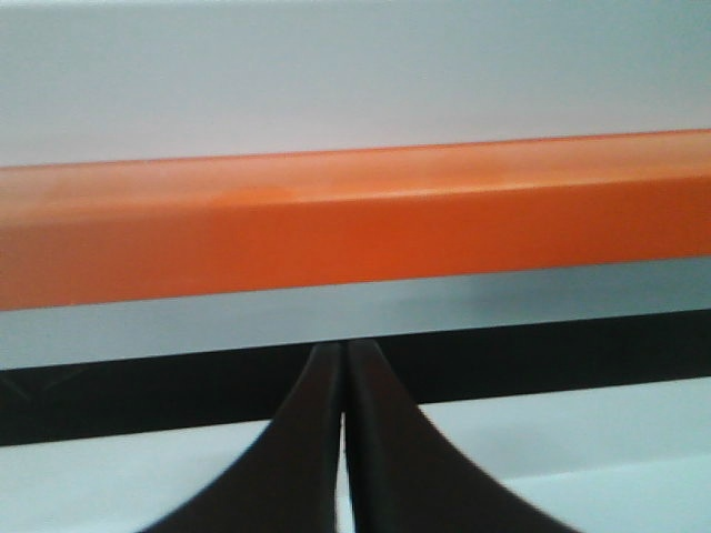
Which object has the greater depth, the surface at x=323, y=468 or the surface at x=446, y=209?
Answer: The surface at x=446, y=209
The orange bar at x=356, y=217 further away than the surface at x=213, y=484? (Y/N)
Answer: Y
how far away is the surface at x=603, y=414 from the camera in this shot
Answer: Approx. 7.6 inches
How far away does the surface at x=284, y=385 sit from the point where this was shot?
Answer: Approx. 7.4 inches
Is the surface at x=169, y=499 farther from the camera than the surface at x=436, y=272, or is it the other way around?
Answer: The surface at x=169, y=499
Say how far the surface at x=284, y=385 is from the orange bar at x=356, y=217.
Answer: Approx. 3.4 inches
